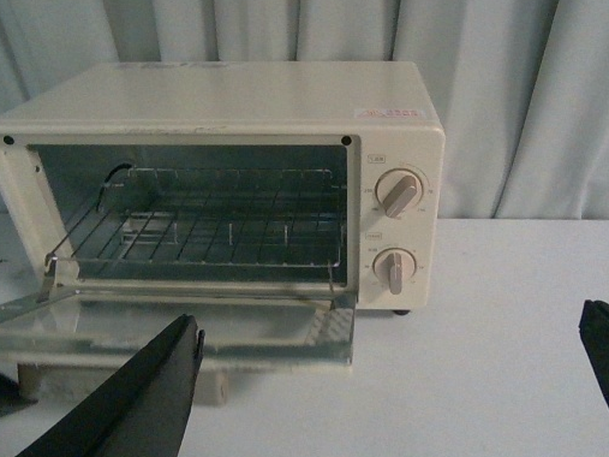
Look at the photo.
For the surface at [72, 137] and the surface at [521, 233], whose distance to the camera is larger?
the surface at [521, 233]
For the surface at [119, 31] and the surface at [346, 354], whose distance to the camera is larger?
the surface at [119, 31]
What's the camera depth reading for the surface at [304, 54]? A rough figure will do.
~20 inches
